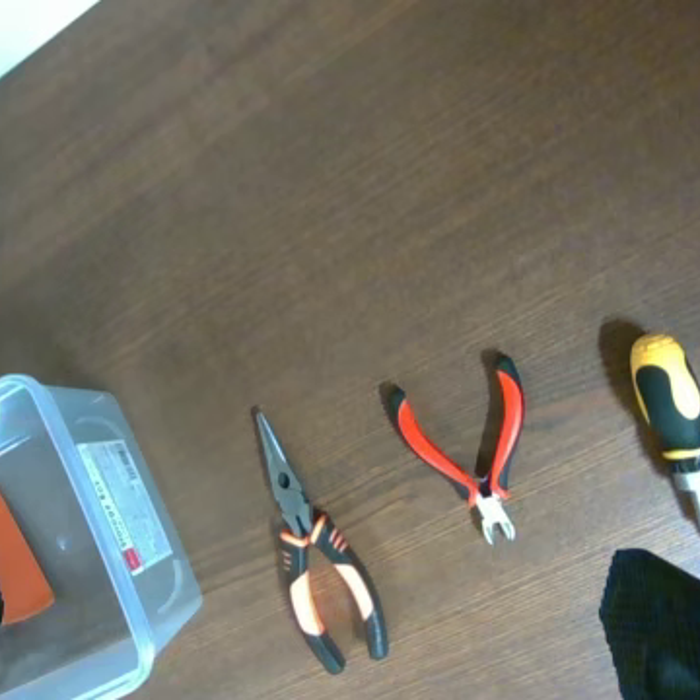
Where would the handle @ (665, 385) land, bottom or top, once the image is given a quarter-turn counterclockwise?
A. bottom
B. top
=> B.
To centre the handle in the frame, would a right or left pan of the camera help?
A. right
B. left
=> A.
